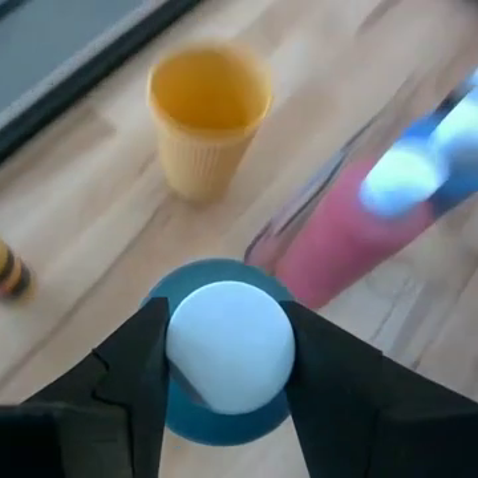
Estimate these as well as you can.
Suppose a light puff of air blows the white cap near x=229, y=333 slightly toward the camera's right. Do the white cap near x=229, y=333 and the pink bottle near x=371, y=217 end up further apart or closer together? closer together
Which side of the pink bottle near x=371, y=217, right or left, should a spoon go if it must sit between the pink bottle near x=371, y=217 and the white cap near x=229, y=333 in the picture? left
Suppose the wrist-camera picture is spun 180 degrees. Of the white cap near x=229, y=333 or the pink bottle near x=371, y=217, which ends up closer to the image's top? the white cap
